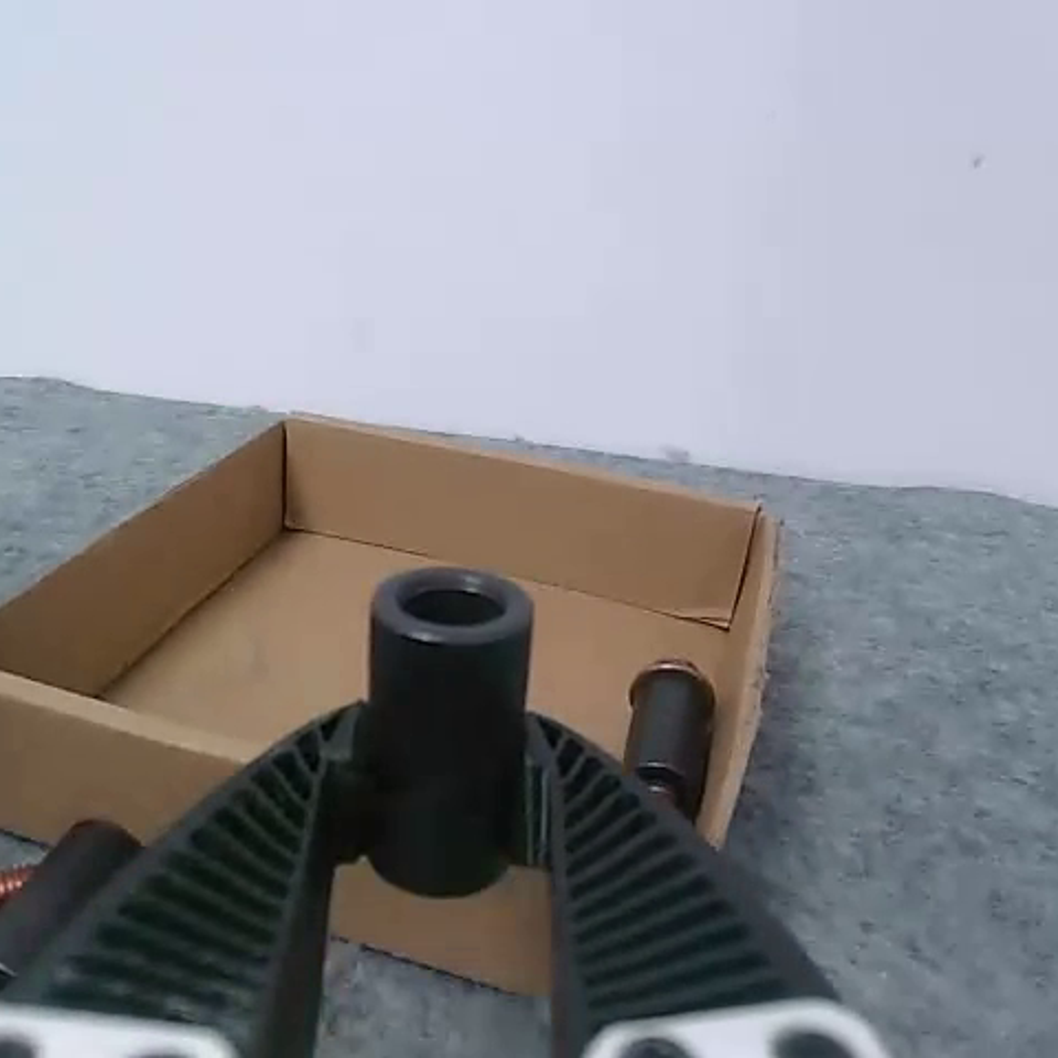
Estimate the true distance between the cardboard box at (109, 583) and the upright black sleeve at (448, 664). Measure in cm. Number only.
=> 16.6
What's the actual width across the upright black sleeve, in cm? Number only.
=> 1.9
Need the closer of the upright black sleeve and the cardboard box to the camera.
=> upright black sleeve
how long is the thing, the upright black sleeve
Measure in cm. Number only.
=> 3.8
